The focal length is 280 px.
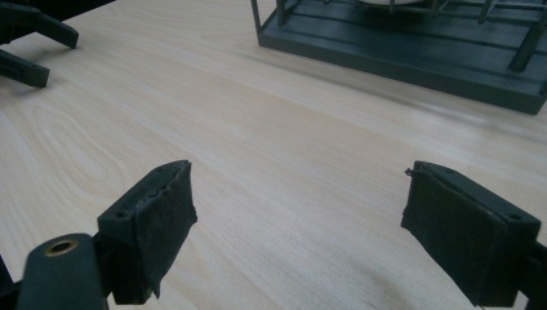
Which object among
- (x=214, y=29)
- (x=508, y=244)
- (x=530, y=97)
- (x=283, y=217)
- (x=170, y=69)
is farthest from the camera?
(x=214, y=29)

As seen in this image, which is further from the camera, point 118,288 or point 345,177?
point 345,177

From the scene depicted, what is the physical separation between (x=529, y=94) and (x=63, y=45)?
18.89 inches

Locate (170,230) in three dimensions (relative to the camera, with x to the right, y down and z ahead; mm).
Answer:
(-28, 21, 78)

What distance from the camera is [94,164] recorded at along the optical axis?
194 millimetres

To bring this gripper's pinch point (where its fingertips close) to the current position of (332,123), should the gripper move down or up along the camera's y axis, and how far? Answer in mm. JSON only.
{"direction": "up", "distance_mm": 28}

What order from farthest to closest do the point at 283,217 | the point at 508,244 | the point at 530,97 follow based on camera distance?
the point at 530,97
the point at 283,217
the point at 508,244

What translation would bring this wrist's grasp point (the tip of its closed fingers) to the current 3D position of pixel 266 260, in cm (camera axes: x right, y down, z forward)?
(-1.2, 4.3, 1.9)

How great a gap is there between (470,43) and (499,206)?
178mm

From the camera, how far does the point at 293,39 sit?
0.837 ft

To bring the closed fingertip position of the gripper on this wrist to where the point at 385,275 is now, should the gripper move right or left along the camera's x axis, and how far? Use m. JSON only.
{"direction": "right", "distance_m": 0.039}

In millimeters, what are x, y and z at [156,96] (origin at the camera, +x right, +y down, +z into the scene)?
(-102, -51, 245)

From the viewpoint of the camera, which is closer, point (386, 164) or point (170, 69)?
point (386, 164)

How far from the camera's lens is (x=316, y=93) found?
0.217 metres

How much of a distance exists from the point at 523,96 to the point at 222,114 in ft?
0.643

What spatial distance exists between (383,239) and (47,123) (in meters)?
0.277

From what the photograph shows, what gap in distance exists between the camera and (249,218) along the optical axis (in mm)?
148

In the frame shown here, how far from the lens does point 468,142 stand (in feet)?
0.539

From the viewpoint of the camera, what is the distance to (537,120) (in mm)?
169

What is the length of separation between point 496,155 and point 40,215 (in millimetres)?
268

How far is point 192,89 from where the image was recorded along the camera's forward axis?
24.5 cm

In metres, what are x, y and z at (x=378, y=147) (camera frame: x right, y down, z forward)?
(0.064, -0.004, 0.170)

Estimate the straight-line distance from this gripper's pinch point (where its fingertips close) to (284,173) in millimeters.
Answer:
54

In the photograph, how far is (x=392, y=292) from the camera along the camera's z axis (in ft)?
0.378

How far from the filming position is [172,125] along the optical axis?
0.698 feet

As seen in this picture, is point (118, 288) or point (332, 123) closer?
point (118, 288)
